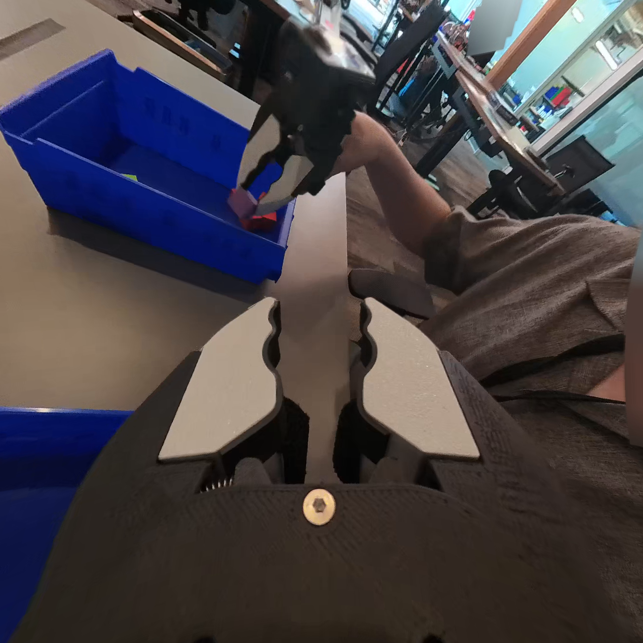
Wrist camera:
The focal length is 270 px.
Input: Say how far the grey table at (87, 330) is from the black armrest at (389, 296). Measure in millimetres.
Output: About 497 mm
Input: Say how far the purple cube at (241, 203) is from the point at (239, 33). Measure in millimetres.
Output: About 3105 mm
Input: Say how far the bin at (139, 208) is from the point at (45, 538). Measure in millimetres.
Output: About 309 mm
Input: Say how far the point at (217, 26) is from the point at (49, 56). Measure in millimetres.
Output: About 2501 mm
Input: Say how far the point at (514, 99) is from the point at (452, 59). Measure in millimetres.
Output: About 2564 mm
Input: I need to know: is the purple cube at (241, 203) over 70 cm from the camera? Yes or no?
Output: No
